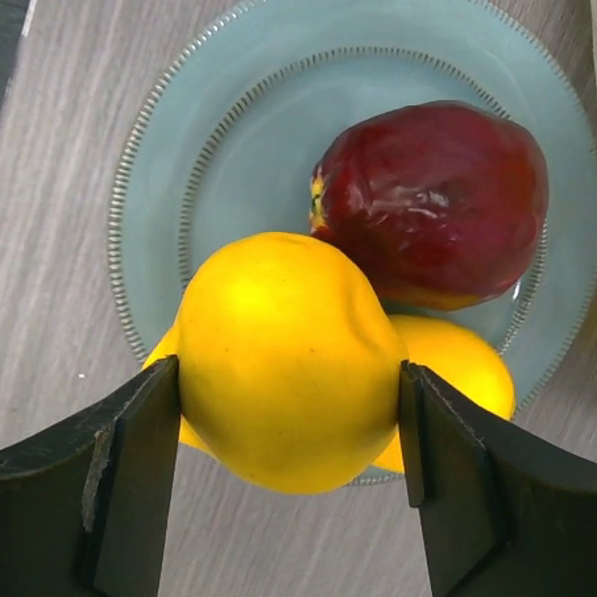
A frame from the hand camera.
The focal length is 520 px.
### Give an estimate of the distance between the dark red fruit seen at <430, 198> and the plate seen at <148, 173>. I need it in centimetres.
10.7 centimeters.

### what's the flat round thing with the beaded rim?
It's a plate.

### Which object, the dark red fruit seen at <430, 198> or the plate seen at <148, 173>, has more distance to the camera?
The plate.

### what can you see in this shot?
A dark red fruit and yellow fruits on a blue-grey plate, with black gripper jaws holding one of the yellow ones.

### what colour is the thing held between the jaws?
bright yellow

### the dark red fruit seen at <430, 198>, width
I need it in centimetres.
8.2 centimeters.

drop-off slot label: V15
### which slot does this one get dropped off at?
It goes to slot V15.

